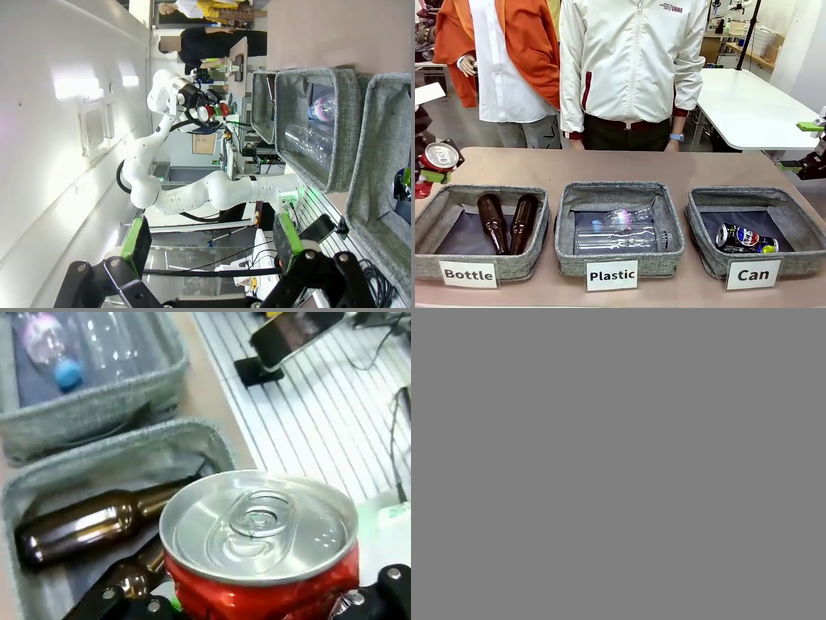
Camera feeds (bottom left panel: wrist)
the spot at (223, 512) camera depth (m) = 0.129
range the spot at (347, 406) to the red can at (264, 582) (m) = 0.592
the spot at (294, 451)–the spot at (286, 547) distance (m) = 0.484
